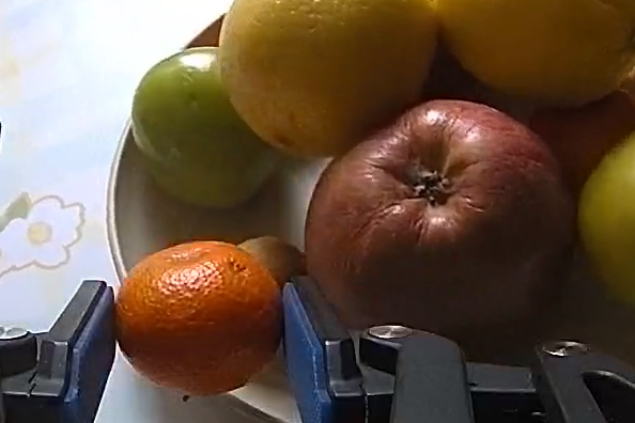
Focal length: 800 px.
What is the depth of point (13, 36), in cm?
36.2
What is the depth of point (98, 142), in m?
0.293
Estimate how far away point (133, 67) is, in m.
0.321
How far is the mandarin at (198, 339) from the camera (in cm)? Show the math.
Actual span ≈ 2.7 cm
Edges: (198, 241), (198, 394)
Span in pixels = 394 - 241 = 153 px
Depth = focal length × actual span / span in pixels = 800 × 2.7 / 153 = 14.1 cm
